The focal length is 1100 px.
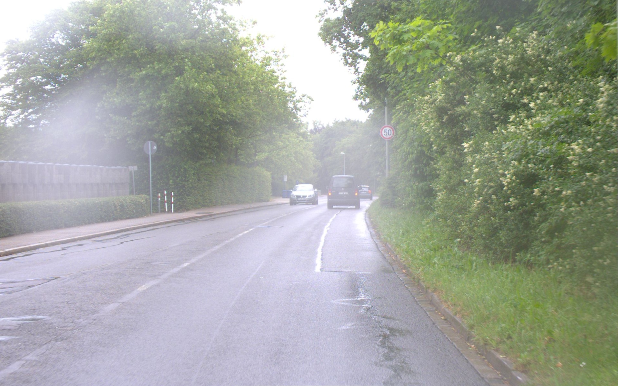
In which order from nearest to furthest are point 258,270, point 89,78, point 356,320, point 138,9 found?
point 356,320 < point 258,270 < point 138,9 < point 89,78

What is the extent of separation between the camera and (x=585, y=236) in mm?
11574

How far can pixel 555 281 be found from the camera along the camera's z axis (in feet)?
38.6

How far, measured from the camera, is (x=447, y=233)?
20419 millimetres

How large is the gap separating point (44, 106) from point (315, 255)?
40.8 metres

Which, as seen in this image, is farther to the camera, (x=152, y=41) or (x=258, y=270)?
(x=152, y=41)

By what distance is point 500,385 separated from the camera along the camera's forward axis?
802 centimetres

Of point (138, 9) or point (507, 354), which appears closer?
point (507, 354)

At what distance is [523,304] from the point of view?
9835mm

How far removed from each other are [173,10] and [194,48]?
4.02 meters

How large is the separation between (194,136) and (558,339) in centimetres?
4694

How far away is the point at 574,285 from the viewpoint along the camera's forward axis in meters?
11.3

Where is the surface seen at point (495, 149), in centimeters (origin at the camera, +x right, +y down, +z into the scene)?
(248, -52, 1445)

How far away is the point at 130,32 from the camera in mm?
57581

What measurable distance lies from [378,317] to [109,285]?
4.34 metres

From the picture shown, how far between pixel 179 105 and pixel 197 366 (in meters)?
45.6

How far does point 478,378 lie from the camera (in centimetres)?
830

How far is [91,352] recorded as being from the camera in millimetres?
9362

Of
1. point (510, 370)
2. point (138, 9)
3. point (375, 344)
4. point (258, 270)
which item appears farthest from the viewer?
point (138, 9)

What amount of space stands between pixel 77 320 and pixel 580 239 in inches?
207

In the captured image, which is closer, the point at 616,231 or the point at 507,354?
the point at 507,354

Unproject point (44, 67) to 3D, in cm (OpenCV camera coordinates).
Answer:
(-1374, -633, 5775)

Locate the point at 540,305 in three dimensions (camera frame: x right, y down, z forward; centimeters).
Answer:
(213, 105, 1003)
